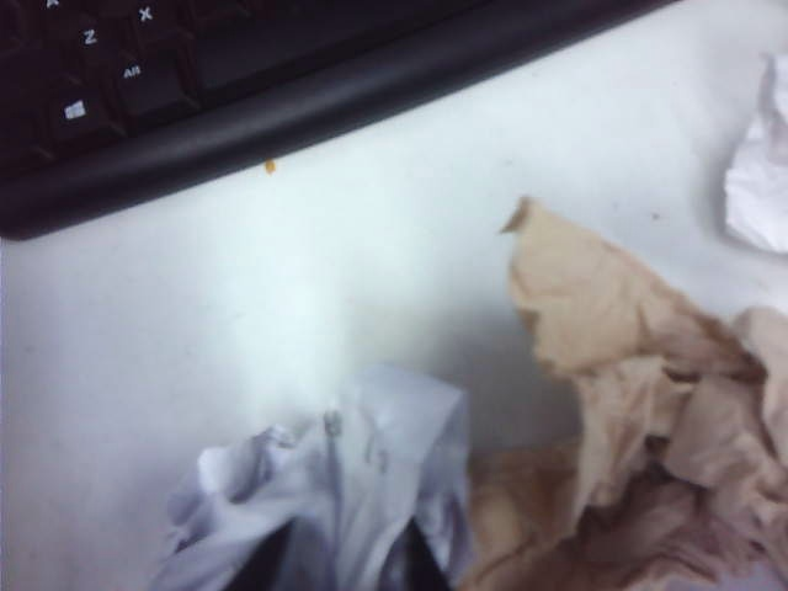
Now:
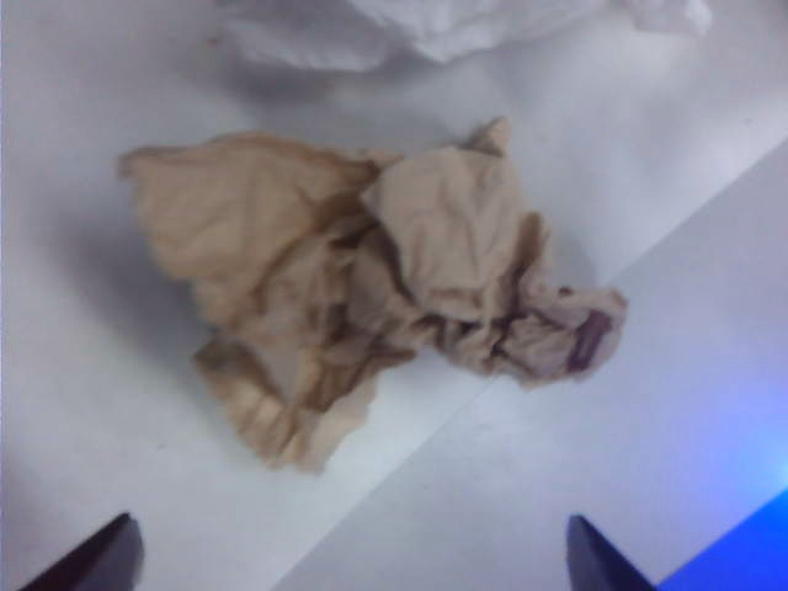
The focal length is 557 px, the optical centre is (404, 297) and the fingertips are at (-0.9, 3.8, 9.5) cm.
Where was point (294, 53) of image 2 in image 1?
[775, 232]
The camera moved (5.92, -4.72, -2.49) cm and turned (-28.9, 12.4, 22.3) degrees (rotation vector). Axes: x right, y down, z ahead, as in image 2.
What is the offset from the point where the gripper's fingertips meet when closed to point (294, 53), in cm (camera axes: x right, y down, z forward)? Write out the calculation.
Match in image 1: (775, 232)
Lens distortion: small
With the camera's turn undone = (775, 232) rotated by (28.9, -12.4, -22.3) degrees = (579, -215)
Shift in x = 579 - 294 = 285 px
Pixels from centre = 579 - 404 = 175 px
Depth = (focal length * move right - pixels from centre * move ahead) / shift = (557 * 5.92 - 175 * (-2.49)) / 285 = (3297.44 - (-435.75)) / 285 = 3733.19 / 285 = 13.1 cm
Right of the camera = (x - centre x) * depth / focal length = (294 - 404) * 13.1 / 557 = -2.6 cm
Down from the camera = (y - centre y) * depth / focal length = (53 - 297) * 13.1 / 557 = -5.7 cm
Offset = (right, down, depth) - fingertips = (-2.6, -5.7, 13.1) - (-0.9, 3.8, 9.5) = (-1.7, -9.5, 3.6) cm
Is that point where the fingertips would close? no
